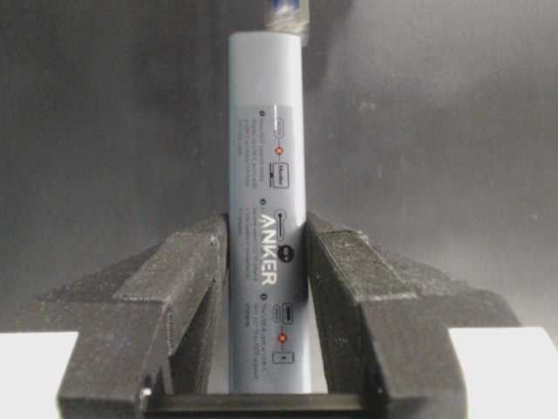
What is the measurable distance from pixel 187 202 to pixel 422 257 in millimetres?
103

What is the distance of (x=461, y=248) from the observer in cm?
23.7

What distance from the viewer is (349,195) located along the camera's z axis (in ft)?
0.786

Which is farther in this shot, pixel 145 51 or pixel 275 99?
pixel 145 51

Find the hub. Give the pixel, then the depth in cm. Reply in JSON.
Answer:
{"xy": [266, 175], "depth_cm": 15.6}

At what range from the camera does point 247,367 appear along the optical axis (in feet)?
0.502

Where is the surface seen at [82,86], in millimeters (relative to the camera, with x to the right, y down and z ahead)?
(-82, -53, 245)

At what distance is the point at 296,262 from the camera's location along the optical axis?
0.155 metres

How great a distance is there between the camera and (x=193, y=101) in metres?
0.244

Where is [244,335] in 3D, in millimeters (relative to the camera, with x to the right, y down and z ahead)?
(-7, 36, 154)

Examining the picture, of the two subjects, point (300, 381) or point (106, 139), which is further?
point (106, 139)

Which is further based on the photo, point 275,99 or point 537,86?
point 537,86

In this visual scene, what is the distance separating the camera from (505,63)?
0.246 m

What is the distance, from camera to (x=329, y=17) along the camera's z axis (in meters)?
0.248

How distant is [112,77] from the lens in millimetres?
245

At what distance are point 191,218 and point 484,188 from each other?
12.7 centimetres

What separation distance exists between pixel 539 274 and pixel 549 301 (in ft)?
0.040

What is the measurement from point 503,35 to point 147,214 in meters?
0.177
